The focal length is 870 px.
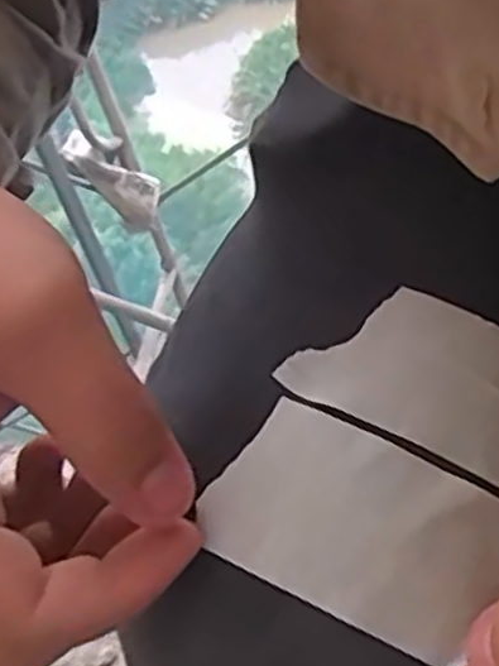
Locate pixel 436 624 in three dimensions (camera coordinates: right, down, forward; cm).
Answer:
(5.1, 7.8, 23.5)

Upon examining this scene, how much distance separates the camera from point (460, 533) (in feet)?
0.779

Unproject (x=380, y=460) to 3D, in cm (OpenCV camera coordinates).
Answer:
(3.7, 3.5, 24.1)

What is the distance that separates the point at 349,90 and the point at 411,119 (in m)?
0.019

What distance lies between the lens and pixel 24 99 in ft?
0.993

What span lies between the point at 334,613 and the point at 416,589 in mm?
23

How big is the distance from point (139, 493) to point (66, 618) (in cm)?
3.2

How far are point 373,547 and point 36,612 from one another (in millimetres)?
84

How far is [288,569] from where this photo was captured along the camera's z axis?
0.770 ft

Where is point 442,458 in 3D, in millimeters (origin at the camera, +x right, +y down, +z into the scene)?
(55, 35, 244)

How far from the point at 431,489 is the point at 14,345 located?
0.376ft

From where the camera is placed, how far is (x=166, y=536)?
0.242 meters

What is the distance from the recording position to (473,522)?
238 mm

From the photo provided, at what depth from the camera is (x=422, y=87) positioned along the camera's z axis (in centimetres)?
22.5

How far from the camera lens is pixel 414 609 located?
0.766ft

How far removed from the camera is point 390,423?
0.247 m

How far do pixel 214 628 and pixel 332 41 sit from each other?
0.165 metres

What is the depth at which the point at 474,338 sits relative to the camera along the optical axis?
0.850 ft
